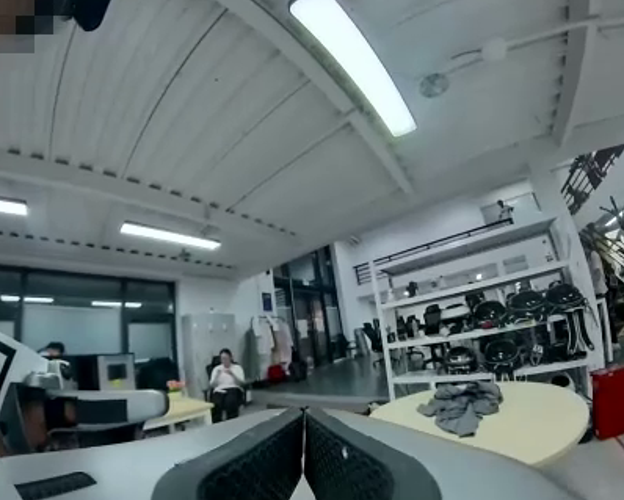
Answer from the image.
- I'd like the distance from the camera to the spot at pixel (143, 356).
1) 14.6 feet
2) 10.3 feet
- 2
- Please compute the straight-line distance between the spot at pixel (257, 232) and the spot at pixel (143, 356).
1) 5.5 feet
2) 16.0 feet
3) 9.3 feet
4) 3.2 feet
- 3
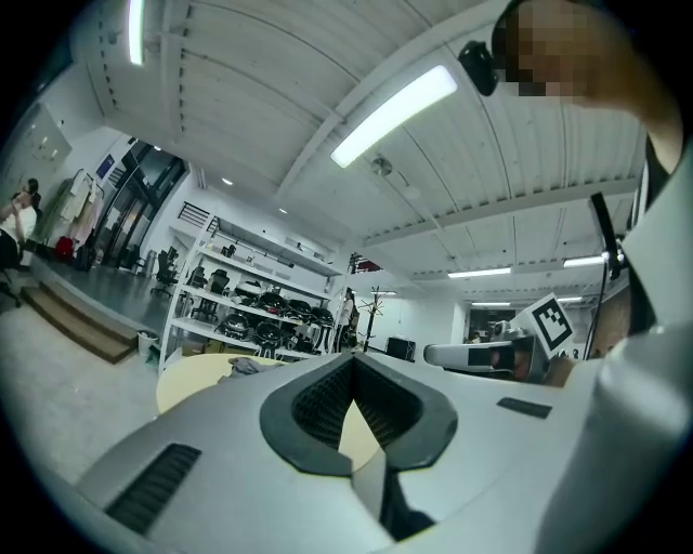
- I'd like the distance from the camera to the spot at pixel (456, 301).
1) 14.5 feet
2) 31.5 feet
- 1
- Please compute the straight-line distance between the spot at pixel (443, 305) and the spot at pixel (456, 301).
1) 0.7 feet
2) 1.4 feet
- 2
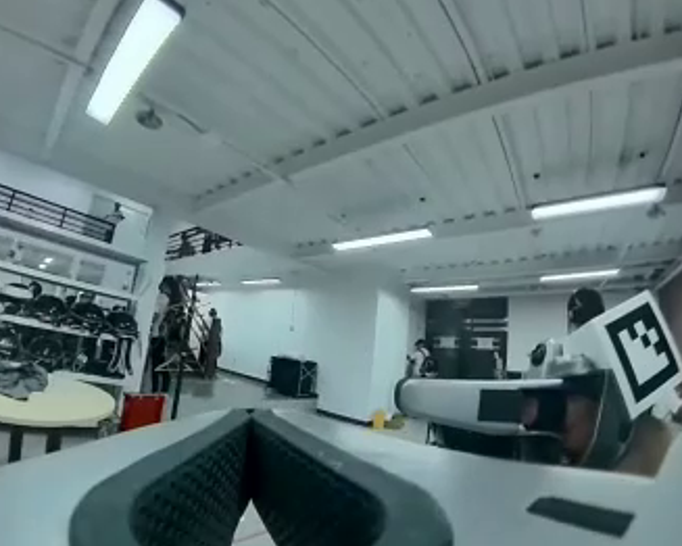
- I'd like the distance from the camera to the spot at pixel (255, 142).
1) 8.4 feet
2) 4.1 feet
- 1
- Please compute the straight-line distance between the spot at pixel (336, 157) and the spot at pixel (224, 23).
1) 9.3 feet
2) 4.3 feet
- 2
